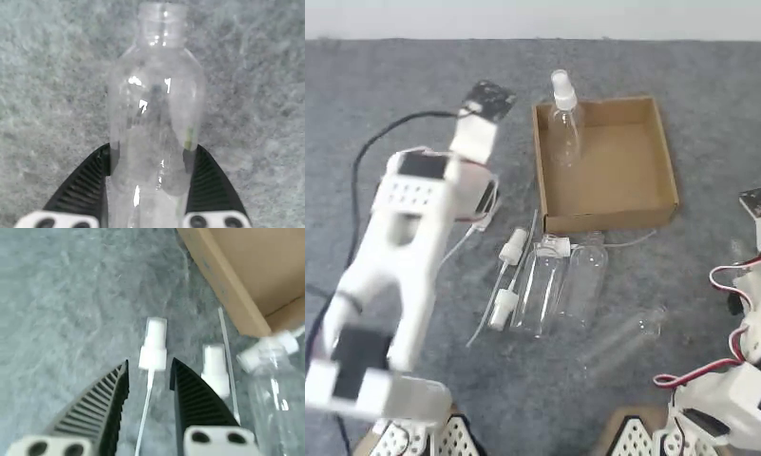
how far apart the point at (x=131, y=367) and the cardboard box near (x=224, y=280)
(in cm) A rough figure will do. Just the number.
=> 11
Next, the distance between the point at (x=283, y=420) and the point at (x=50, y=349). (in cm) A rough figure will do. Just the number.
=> 22
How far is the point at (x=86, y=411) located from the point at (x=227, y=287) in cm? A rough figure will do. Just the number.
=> 12
